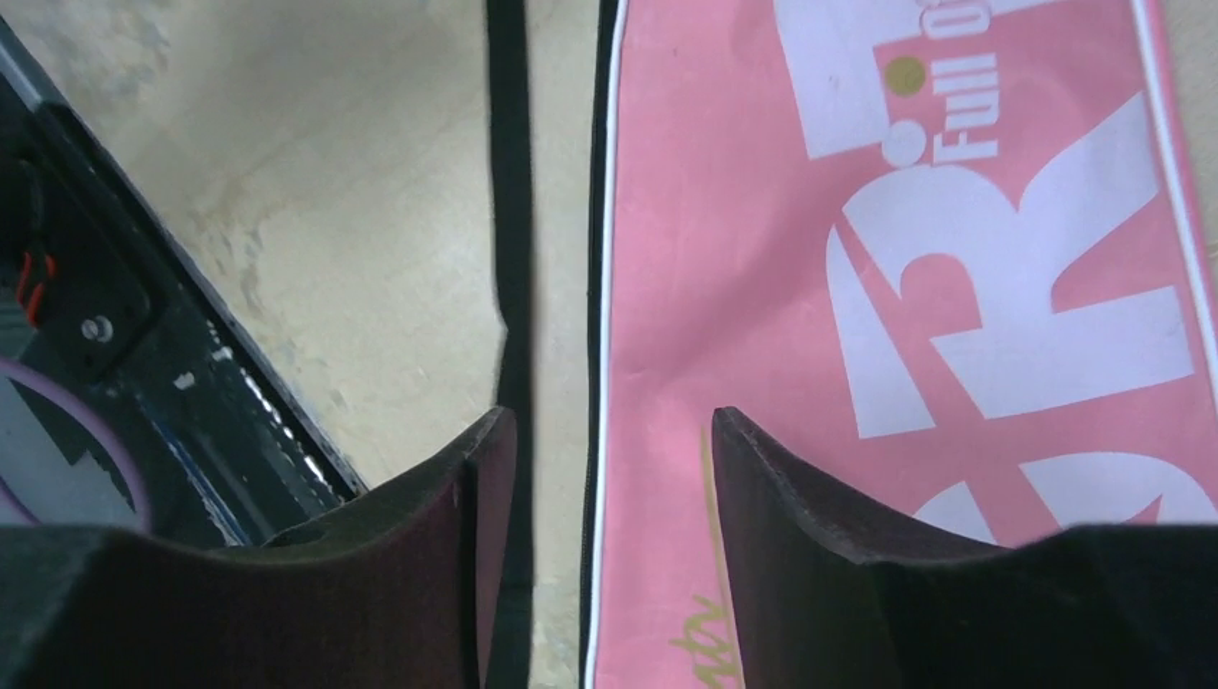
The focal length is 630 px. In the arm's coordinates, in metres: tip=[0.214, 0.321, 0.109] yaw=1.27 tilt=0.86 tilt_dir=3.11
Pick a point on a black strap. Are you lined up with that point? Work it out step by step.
Black strap: pixel (513, 613)
Spot straight below the gripper: (685, 378)
Offset right in the picture ≈ -0.082 m
Offset up in the picture ≈ -0.111 m
Picture right, in the arm's axes = (cos(yaw), sin(yaw)) = (cos(1.27), sin(1.27)) = (0.296, 0.955)
Picture up, in the arm's axes = (-sin(yaw), cos(yaw)) = (-0.955, 0.296)
Move = offset right × picture right + offset up × picture up = -0.082 × (0.296, 0.955) + (-0.111) × (-0.955, 0.296) = (0.082, -0.111) m
Goal = tip + move = (0.214, 0.321) + (0.082, -0.111) = (0.296, 0.210) m
Length of the move = √(0.082² + (-0.111)²) = 0.138 m
Lined up (within 0.02 m)? 0.138 ≥ 0.02, so no
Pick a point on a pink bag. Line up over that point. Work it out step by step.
Pink bag: pixel (907, 276)
Spot straight below the gripper: (685, 378)
Offset right in the picture ≈ 0.074 m
Offset up in the picture ≈ 0.036 m
Picture right, in the arm's axes = (cos(yaw), sin(yaw)) = (cos(1.27), sin(1.27)) = (0.296, 0.955)
Picture up, in the arm's axes = (-sin(yaw), cos(yaw)) = (-0.955, 0.296)
Move = offset right × picture right + offset up × picture up = 0.074 × (0.296, 0.955) + 0.036 × (-0.955, 0.296) = (-0.012, 0.081) m
Goal = tip + move = (0.214, 0.321) + (-0.012, 0.081) = (0.202, 0.402) m
Length of the move = √((-0.012)² + 0.081²) = 0.082 m
Already lined up (within 0.02 m)? 0.082 ≥ 0.02, so no
